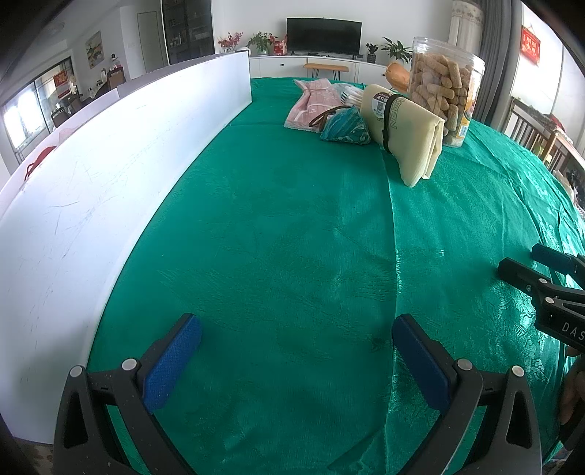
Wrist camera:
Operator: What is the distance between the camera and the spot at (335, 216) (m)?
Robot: 0.155 m
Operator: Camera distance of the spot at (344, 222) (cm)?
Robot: 15.2 cm
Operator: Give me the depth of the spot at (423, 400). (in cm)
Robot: 8.2 cm
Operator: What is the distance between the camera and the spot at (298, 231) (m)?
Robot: 0.148 m
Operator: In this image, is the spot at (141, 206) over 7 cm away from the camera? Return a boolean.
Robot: True
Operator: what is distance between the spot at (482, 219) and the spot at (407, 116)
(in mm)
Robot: 119 mm
